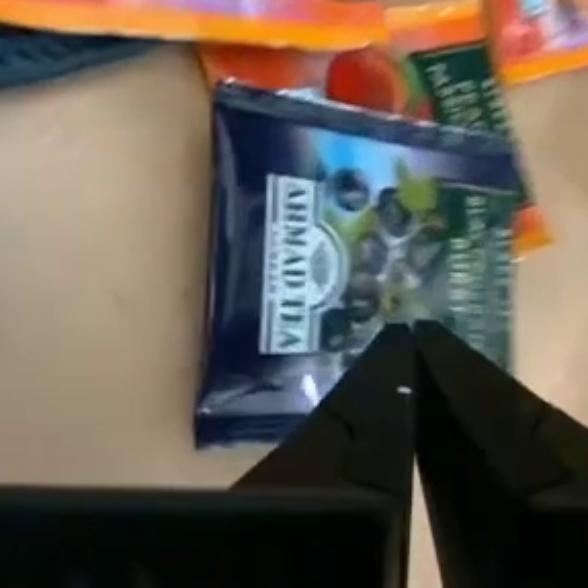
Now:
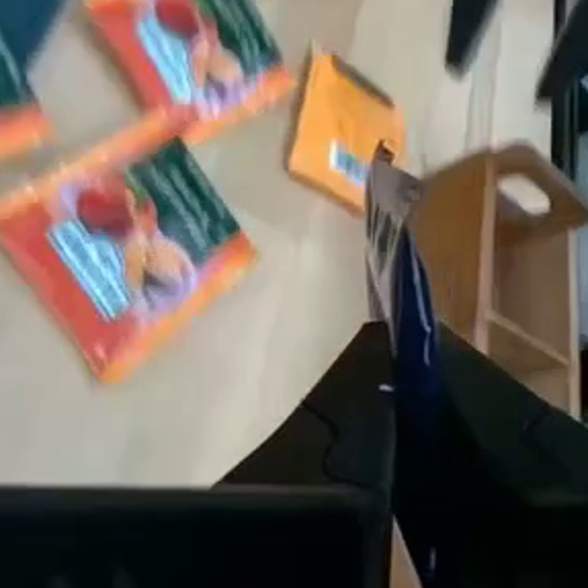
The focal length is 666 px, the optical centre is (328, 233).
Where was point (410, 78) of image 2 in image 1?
out of view
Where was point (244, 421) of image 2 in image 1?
hidden
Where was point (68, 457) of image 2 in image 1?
hidden
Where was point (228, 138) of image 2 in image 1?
[568, 83]
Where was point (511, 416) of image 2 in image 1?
on the gripper
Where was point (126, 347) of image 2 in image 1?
hidden
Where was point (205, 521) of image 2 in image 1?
on the gripper
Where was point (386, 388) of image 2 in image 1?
on the gripper
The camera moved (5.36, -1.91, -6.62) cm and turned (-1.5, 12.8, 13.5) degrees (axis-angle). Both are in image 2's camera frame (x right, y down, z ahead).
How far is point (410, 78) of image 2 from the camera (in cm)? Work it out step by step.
Match in image 1: out of view, so can't triangulate
Depth ≈ 37.0 cm
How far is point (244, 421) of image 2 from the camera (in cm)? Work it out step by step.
Match in image 1: hidden, so can't triangulate
Depth ≈ 23.8 cm
